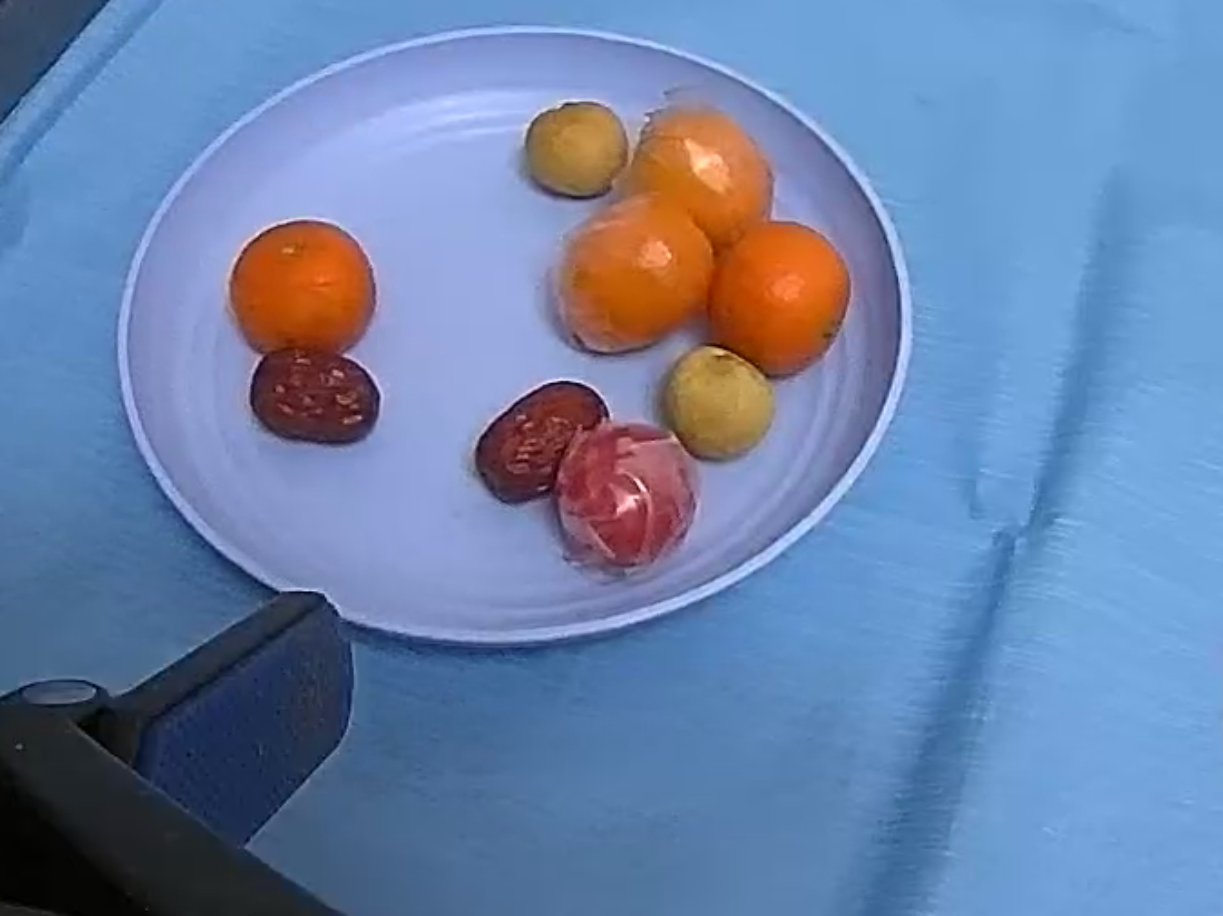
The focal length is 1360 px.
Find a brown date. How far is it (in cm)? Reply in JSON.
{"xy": [516, 458], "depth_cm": 30.4}
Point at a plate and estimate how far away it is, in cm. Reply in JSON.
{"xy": [396, 147], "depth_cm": 37.8}
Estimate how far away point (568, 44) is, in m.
0.391
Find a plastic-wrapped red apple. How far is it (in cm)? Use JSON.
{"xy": [626, 490], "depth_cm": 29.0}
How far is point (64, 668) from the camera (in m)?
0.274
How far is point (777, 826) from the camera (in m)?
0.267
